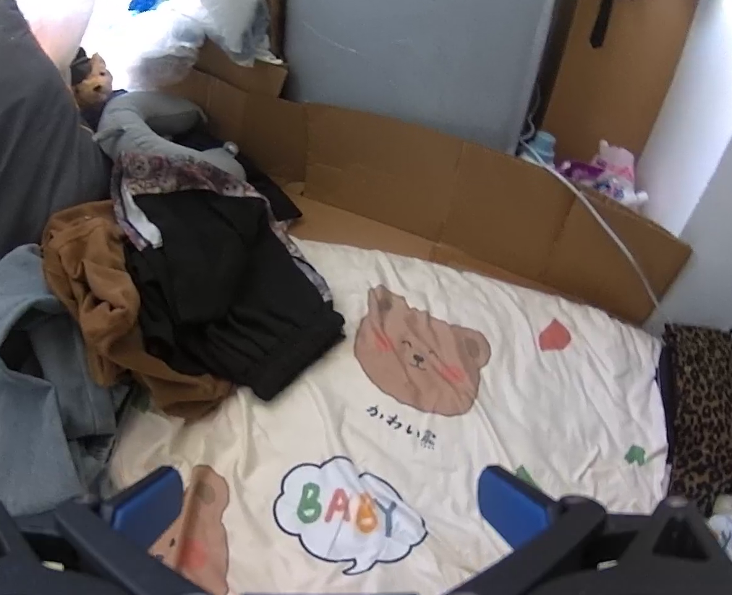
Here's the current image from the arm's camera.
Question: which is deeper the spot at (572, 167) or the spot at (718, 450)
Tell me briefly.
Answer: The spot at (572, 167) lies farther out.

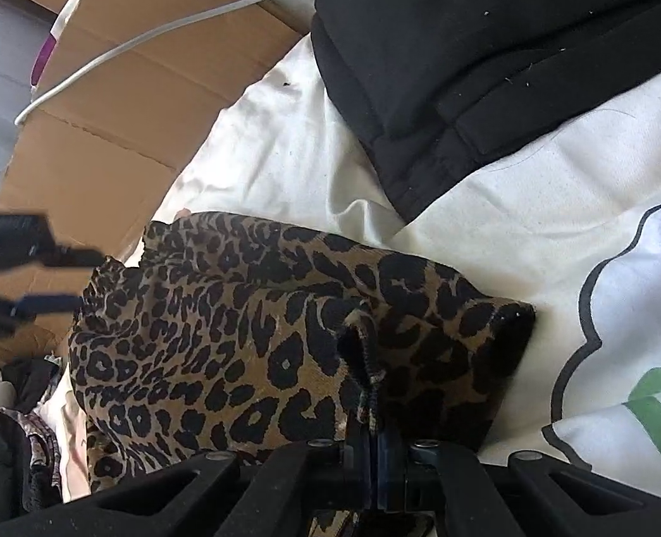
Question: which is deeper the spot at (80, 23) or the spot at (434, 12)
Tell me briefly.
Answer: The spot at (80, 23) lies farther out.

